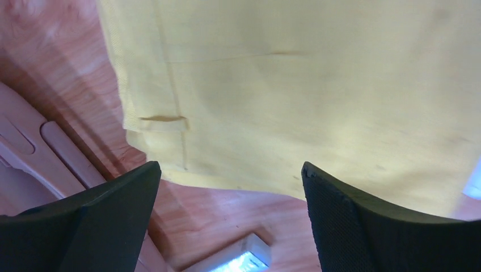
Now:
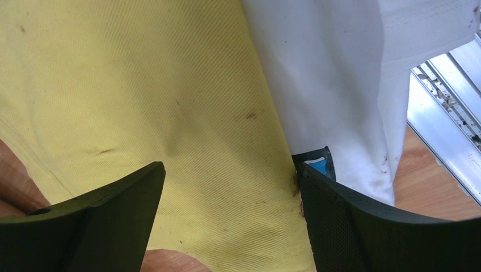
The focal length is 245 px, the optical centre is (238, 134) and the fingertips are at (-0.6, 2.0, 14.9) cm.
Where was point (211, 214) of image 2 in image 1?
[372, 149]
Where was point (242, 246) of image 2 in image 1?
[396, 186]
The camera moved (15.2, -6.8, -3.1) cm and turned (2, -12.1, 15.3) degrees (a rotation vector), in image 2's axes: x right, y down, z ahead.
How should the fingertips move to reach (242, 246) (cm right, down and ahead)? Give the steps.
In image 1: (396, 186)
Lens distortion: small
Corrected for the turn = (396, 186) rotated by (-2, 12.1, -15.3) degrees = (495, 146)
Parallax in x = 495 - 242 = 253 px
Pixels from centre = 495 - 238 = 257 px
Depth = (focal length * move right - pixels from centre * move ahead) / parallax = (245 * 15.2 - 257 * (-3.1)) / 253 = (3724 - (-796.7)) / 253 = 4520.7 / 253 = 17.9 cm
Right of the camera = (x - centre x) * depth / focal length = (242 - 238) * 17.9 / 245 = 0.3 cm
Down from the camera = (y - centre y) * depth / focal length = (246 - 134) * 17.9 / 245 = 8.2 cm
From the fingertips = (right, down, depth) - fingertips = (0.3, 8.2, 17.9) - (-0.6, 2.0, 14.9) = (0.9, 6.2, 3.0) cm
Between the fingers? no
